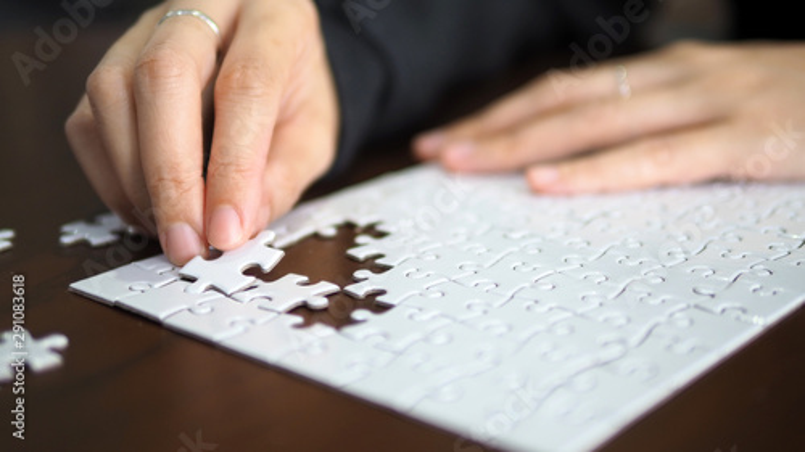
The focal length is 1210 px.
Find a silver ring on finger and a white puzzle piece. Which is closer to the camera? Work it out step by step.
Silver ring on finger: pixel (192, 15), depth ≈ 42.7 cm
White puzzle piece: pixel (218, 319), depth ≈ 34.8 cm
Depths: 34.8 < 42.7
Closer to the camera: white puzzle piece
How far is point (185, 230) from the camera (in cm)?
38.7
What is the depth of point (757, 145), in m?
0.475
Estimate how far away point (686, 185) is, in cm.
47.8
